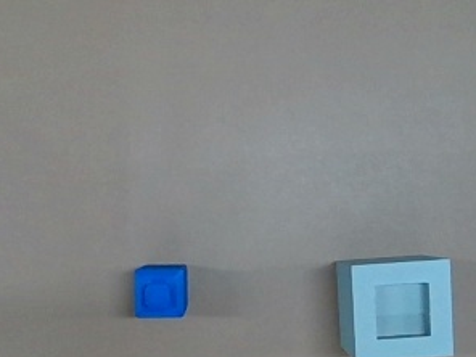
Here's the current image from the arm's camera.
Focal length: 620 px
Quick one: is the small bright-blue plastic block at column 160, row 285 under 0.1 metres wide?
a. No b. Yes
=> b
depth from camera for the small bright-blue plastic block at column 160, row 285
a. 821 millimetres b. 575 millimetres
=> b
